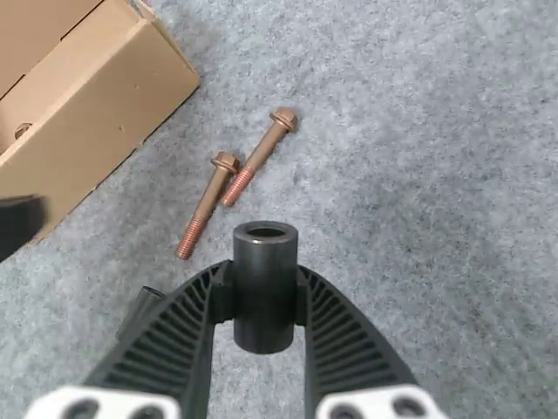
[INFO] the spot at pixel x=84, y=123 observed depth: 0.269 metres
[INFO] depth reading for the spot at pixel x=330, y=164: 0.251 metres
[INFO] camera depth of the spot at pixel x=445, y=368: 0.193 metres
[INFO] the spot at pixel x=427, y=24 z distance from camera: 0.263 metres
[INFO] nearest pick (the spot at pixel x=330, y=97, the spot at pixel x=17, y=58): the spot at pixel x=330, y=97
